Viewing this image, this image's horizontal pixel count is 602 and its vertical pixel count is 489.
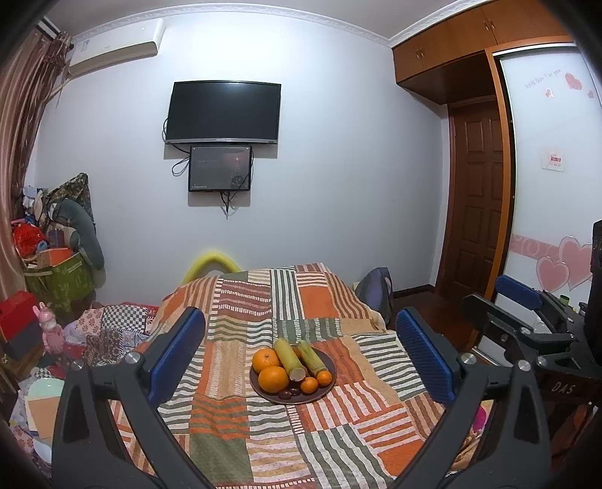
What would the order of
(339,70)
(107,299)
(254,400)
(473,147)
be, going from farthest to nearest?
(473,147) > (339,70) > (107,299) > (254,400)

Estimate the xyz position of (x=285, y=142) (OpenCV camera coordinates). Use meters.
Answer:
(-0.111, -0.666, 1.442)

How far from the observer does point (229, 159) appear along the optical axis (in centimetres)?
128.7

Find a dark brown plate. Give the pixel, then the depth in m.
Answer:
(324, 391), 0.397 m

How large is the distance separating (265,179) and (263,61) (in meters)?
0.881

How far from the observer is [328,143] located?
153.5cm

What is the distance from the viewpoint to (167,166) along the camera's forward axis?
4.049 feet

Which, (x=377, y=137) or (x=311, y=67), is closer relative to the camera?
(x=311, y=67)

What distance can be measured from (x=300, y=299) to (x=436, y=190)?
192.2 cm

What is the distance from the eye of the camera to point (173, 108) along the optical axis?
1091mm

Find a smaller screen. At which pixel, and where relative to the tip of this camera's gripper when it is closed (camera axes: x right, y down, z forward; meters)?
[220, 168], offset (-0.489, -0.479, 1.152)

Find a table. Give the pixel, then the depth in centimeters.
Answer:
[263,301], 74.8 centimeters

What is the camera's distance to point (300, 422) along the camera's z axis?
1.057 ft

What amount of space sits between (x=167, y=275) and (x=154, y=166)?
0.731 metres

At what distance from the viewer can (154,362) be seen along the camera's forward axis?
2.57 inches

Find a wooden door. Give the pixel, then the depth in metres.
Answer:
(478, 196), 1.603 metres

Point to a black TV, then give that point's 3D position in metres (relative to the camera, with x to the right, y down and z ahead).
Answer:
(223, 112), at (-0.484, -0.802, 1.203)

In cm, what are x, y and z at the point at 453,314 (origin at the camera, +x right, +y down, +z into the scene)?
(141.8, 67.1, 175.9)

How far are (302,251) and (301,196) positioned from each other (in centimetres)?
39.0

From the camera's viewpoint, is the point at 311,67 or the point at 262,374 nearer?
the point at 262,374

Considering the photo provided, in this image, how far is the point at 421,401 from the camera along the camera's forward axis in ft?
1.127

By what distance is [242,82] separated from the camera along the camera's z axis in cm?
118.6
